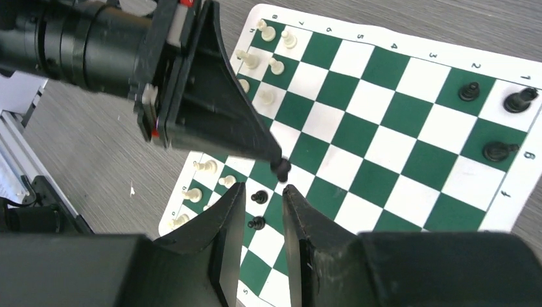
<question>distance camera point (380, 114)
Measure in centimetres.</question>
<answer>28.3 cm.</answer>
<question>I want to know how far point (58, 45) is from the camera. Measure in centimetres.</question>
<answer>16.1 cm.</answer>
<question>ok so point (133, 63) and point (305, 294), which one is further away from the camera in this shot</question>
<answer>Point (133, 63).</answer>
<question>What's the distance from my viewpoint to point (153, 122), in centimetres?</question>
<answer>17.2 cm.</answer>
<question>Estimate how far point (153, 122) lies from point (133, 63) in the physical scene. Measure in centimetres.</question>
<answer>3.8 cm.</answer>
<question>How far off is point (77, 47) from whoever took this picture, in centimetres?</question>
<answer>16.3 cm.</answer>
